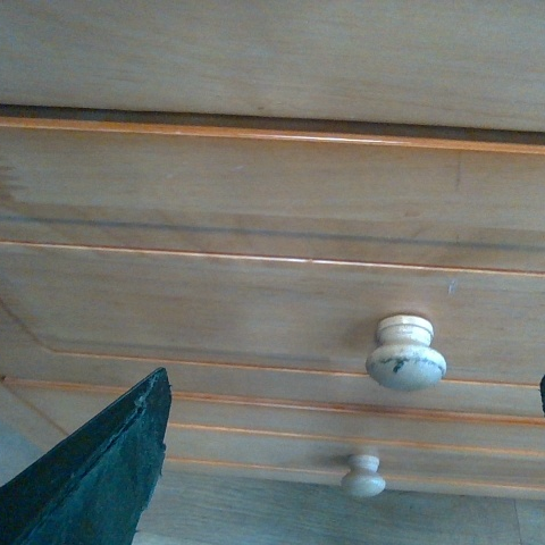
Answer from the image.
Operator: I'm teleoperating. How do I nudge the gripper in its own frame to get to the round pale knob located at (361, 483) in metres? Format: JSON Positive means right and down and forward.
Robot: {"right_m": 0.020, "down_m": 0.158, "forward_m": 0.086}
